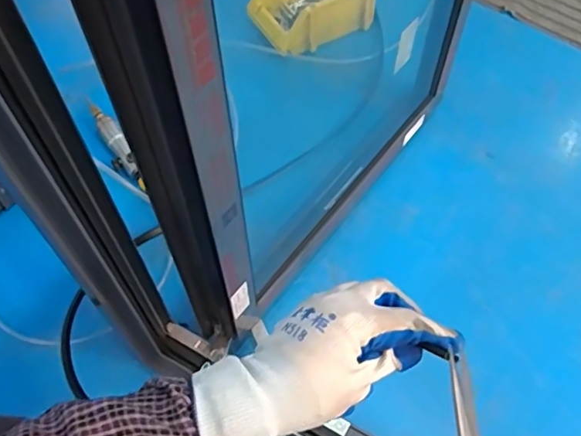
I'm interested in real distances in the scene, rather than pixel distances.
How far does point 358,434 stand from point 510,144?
2.093ft

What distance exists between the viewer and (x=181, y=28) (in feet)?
1.199

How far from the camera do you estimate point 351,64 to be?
1169 mm

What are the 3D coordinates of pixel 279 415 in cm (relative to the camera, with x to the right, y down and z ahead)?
(-0.6, 11.5, 31.7)

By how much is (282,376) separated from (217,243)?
0.275 metres

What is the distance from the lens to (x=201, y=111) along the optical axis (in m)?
0.436

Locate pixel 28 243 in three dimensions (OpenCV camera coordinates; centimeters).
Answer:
(-49.3, 4.8, 105.5)

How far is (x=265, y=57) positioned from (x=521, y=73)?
55.1cm

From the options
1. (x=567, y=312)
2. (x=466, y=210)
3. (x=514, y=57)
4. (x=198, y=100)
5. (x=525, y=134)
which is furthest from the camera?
(x=514, y=57)

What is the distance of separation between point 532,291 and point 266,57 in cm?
69.8

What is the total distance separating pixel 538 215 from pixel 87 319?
77.7cm

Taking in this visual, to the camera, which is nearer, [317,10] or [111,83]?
[111,83]

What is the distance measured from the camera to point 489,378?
0.850m

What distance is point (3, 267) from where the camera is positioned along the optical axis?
994mm

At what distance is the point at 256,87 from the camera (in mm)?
1128

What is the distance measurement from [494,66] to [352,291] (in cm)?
97.8

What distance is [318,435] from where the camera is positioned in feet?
2.501

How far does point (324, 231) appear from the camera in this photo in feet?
2.910

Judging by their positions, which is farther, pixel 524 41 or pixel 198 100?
pixel 524 41

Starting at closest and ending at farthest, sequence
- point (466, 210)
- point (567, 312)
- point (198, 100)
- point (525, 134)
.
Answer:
point (198, 100)
point (567, 312)
point (466, 210)
point (525, 134)

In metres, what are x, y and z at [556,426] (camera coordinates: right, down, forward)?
(0.396, 0.309, 0.792)

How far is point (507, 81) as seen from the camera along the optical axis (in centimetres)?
115.4
